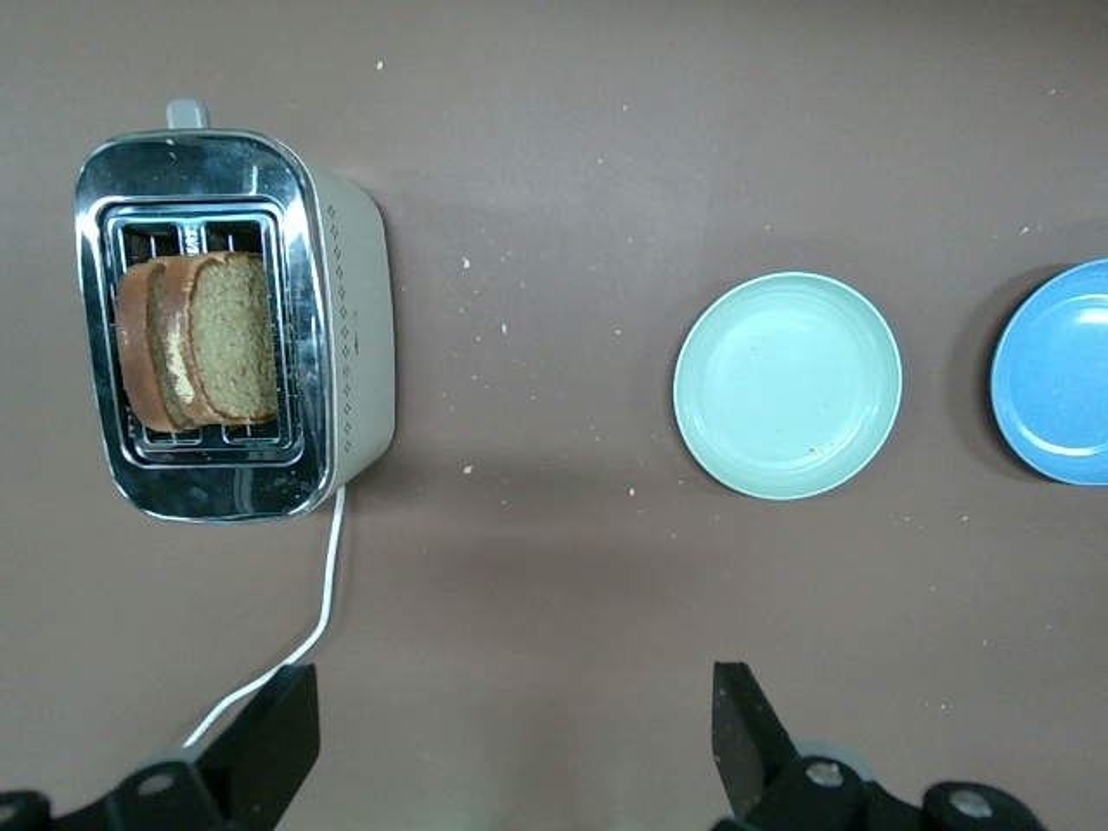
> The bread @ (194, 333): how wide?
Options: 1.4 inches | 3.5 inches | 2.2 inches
3.5 inches
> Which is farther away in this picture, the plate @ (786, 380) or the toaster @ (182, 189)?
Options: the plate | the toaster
the plate
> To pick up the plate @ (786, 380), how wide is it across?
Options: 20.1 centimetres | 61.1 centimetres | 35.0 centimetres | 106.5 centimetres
20.1 centimetres
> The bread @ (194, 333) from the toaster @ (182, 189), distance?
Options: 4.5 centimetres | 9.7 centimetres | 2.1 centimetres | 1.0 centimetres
9.7 centimetres
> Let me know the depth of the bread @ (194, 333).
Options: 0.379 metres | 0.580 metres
0.379 metres
